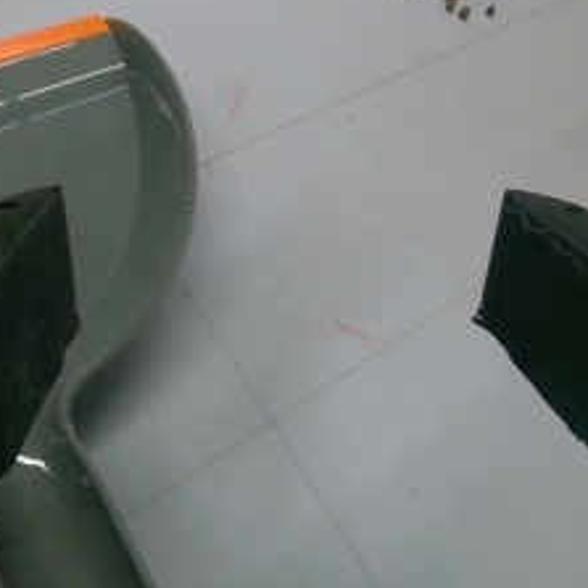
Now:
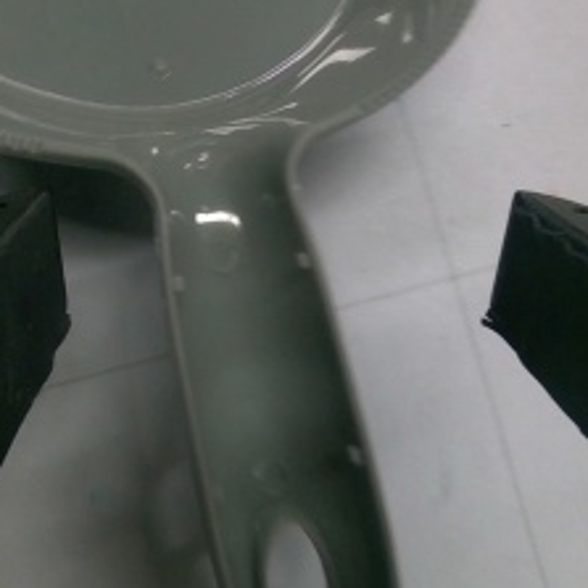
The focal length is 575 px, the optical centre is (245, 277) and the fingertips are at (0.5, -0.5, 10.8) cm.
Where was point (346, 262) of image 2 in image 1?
[178, 443]
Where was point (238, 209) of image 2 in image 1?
[40, 453]
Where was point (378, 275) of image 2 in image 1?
[206, 445]
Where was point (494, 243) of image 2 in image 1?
[299, 383]
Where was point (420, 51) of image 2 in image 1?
[157, 264]
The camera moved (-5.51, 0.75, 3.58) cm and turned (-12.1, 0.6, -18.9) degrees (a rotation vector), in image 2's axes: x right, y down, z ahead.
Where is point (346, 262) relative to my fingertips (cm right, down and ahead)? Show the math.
In image 1: (178, 443)
Lens distortion: small
With the camera's turn undone = (178, 443) rotated by (12.1, -0.6, 18.9) degrees = (145, 289)
Disparity in x = 145 - 346 = -201 px
Pixels from centre = 145 - 245 = -100 px
Depth = (focal length × move right - pixels from centre × move ahead) / disparity = (575 × (-5.51) - (-100) × 3.58) / (-201) = (-3168.25 - (-358)) / (-201) = -2810.25 / (-201) = 14.0 cm
Right of the camera = (x - centre x) × depth / focal length = (346 - 245) × 14.0 / 575 = 2.5 cm
Down from the camera = (y - centre y) × depth / focal length = (262 - 277) × 14.0 / 575 = -0.4 cm
Offset = (right, down, depth) - fingertips = (2.5, -0.4, 14.0) - (0.5, -0.5, 10.8) = (2.0, 0.1, 3.2) cm
If I closed now, would that point be between the fingertips? no
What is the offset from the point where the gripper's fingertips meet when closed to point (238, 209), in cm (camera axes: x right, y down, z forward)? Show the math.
In image 1: (40, 453)
Lens distortion: small
With the camera's turn undone = (40, 453) rotated by (12.1, -0.6, 18.9) degrees = (14, 255)
Disparity in x = 14 - 238 = -224 px
Pixels from centre = 14 - 245 = -231 px
Depth = (focal length × move right - pixels from centre × move ahead) / disparity = (575 × (-5.51) - (-231) × 3.58) / (-224) = (-3168.25 - (-826.98)) / (-224) = -2341.27 / (-224) = 10.5 cm
Right of the camera = (x - centre x) × depth / focal length = (238 - 245) × 10.5 / 575 = -0.1 cm
Down from the camera = (y - centre y) × depth / focal length = (209 - 277) × 10.5 / 575 = -1.2 cm
Offset = (right, down, depth) - fingertips = (-0.1, -1.2, 10.5) - (0.5, -0.5, 10.8) = (-0.6, -0.7, -0.3) cm
If I closed now, would that point be between the fingertips? yes
